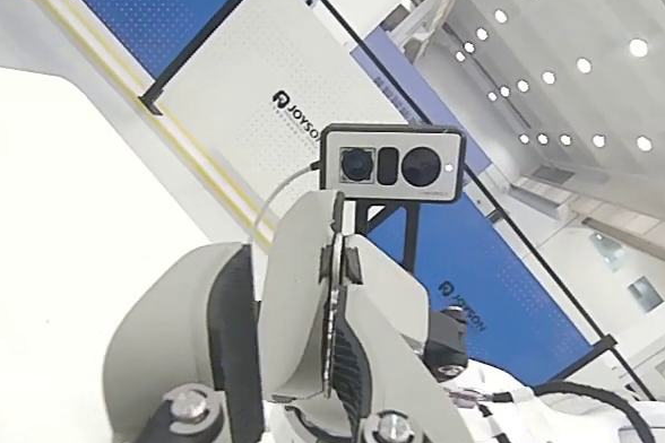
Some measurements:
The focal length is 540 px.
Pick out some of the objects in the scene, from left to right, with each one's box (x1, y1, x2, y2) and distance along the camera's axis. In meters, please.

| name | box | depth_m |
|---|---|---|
| silver depth camera | [320, 123, 466, 203] | 0.247 |
| blue partition panel | [370, 197, 589, 383] | 3.136 |

